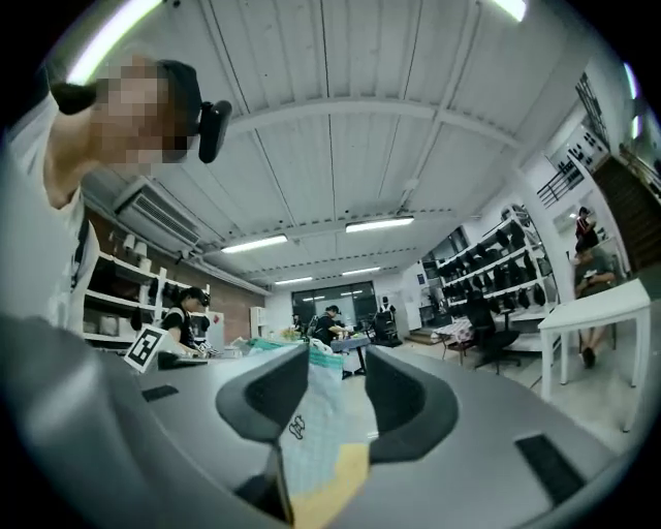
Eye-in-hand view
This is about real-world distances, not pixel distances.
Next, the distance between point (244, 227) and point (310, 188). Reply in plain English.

That's roughly 1.48 meters.

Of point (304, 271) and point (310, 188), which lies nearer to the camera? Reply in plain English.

Point (310, 188), it seems.

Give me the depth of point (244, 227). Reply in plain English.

Its depth is about 2.61 meters.

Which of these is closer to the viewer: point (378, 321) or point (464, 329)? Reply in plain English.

Point (464, 329) is closer.

